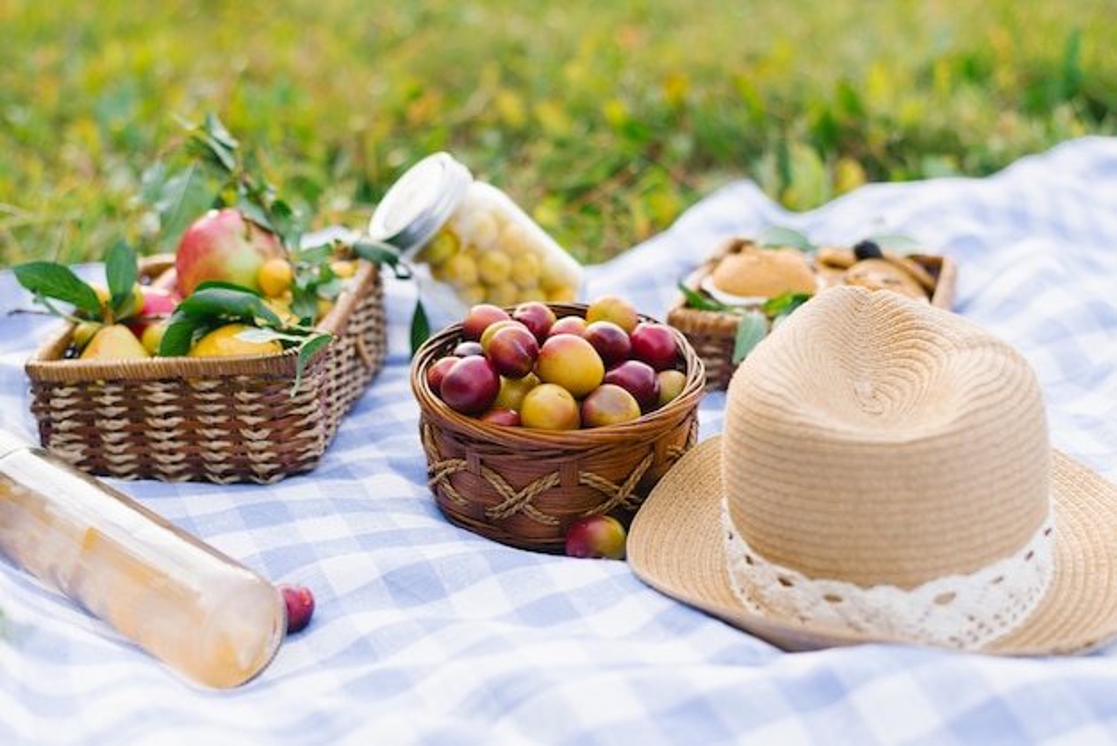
Which is nearer to the camera, would you say: the metal jar lid seen at (420, 202) or the hat crown?
The hat crown.

Which is nearer to the camera, would you say: the glass jar seen at (471, 240) or the wicker basket seen at (211, 398)?
The wicker basket.

Which is nearer to the camera, would you say: the spot at pixel (782, 554) or the apple seen at (223, 250)?
The spot at pixel (782, 554).

